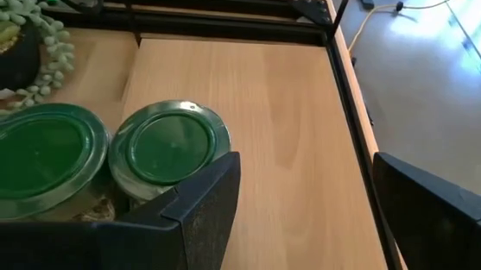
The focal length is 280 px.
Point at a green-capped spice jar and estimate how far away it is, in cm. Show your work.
Pixel: (171, 137)
Opposite edges: (112, 175), (213, 112)
Apparent span = sqrt((213 - 112)^2 + (175 - 112)^2) = 119 px
Real span ≈ 4.3 cm
Distance = focal length * real span / apparent span = 280 * 4.3 / 119 = 10.1 cm
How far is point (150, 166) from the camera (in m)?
0.101
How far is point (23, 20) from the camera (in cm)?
24.6
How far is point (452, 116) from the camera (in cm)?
145.0
